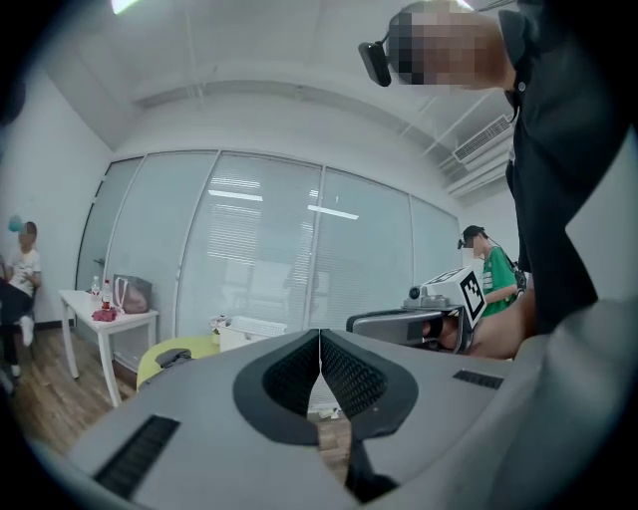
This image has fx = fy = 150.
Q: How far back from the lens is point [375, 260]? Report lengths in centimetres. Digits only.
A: 135
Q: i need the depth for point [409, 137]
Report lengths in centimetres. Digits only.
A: 175
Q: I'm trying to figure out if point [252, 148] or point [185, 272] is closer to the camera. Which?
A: point [185, 272]
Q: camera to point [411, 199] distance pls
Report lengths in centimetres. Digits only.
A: 159
